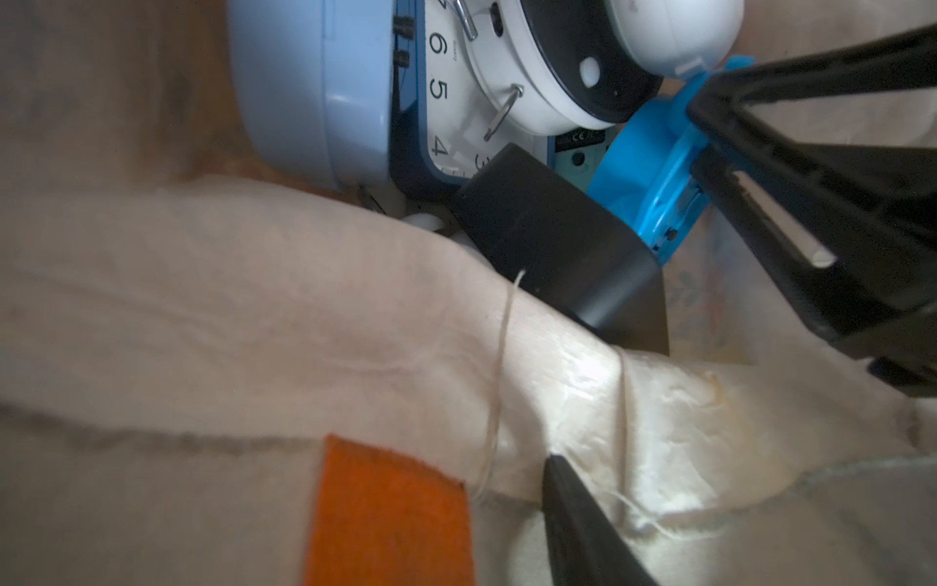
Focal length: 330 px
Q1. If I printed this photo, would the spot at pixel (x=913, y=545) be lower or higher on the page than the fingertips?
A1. lower

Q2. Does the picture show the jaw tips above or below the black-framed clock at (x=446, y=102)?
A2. below

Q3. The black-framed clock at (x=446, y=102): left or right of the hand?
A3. left

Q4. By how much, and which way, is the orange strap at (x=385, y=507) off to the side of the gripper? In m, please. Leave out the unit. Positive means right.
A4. -0.019

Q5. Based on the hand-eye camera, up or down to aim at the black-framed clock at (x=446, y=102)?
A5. up

